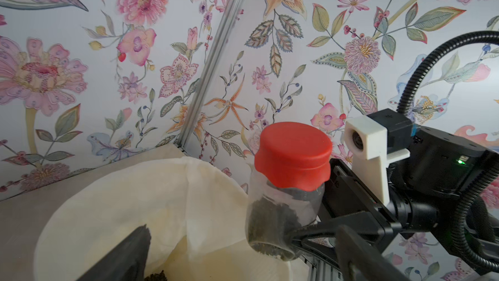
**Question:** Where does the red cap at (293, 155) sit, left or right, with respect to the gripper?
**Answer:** right

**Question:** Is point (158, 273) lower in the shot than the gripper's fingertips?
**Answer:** yes

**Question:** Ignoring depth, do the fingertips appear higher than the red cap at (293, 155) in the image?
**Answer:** no

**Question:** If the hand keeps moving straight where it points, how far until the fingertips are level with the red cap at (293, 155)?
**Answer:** about 62 millimeters

